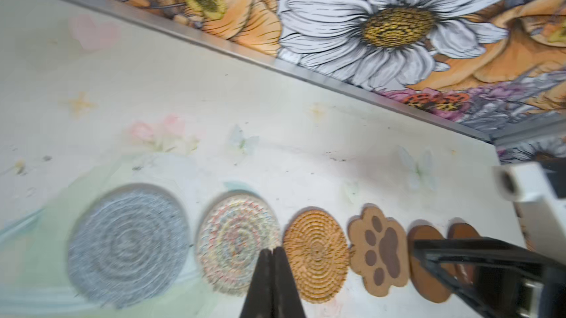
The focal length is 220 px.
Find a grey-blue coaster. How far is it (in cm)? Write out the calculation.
Position in the image: (129, 238)
Endpoints: (107, 194), (146, 298)
Size in the image = √((146 - 107)² + (298 - 194)²) = 111 px
Actual size ≈ 10.8 cm
Depth = focal length · actual size / size in the image = 220 · 10.8 / 111 = 21.4 cm
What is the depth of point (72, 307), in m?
0.204
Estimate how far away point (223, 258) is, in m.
0.259
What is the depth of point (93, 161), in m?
0.244
